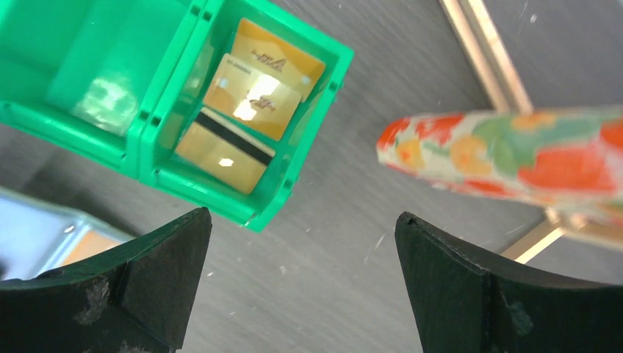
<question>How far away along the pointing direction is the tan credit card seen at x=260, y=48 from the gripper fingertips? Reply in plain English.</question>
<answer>Estimated 7.9 in.</answer>
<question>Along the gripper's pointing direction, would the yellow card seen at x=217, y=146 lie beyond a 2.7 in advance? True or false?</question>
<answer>true</answer>
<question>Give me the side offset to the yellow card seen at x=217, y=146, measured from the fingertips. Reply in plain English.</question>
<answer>3.4 in left, more or less.</answer>
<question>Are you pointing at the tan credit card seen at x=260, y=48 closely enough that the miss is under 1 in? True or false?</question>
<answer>false</answer>
